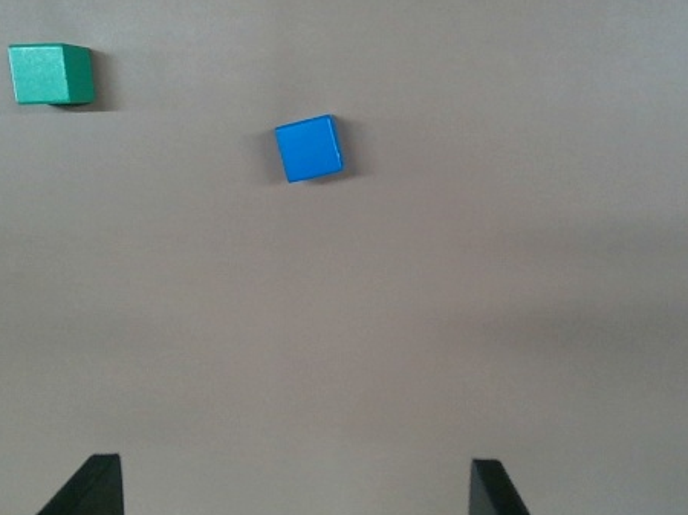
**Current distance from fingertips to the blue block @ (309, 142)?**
About 382 millimeters from the blue block @ (309, 142).

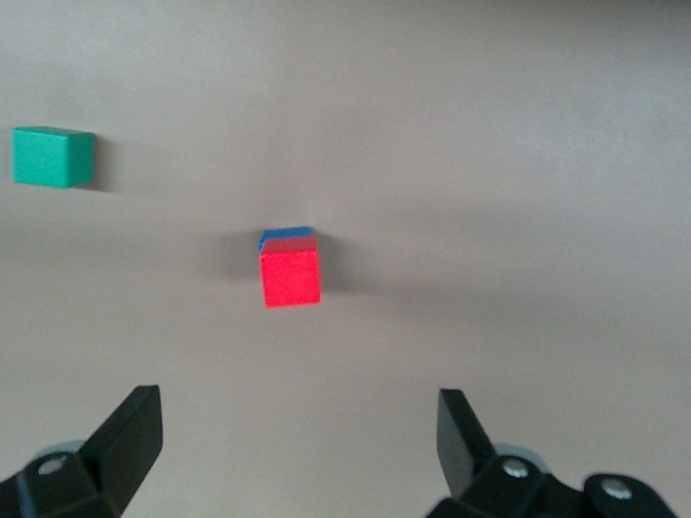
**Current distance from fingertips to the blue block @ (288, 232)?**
About 314 millimeters from the blue block @ (288, 232).

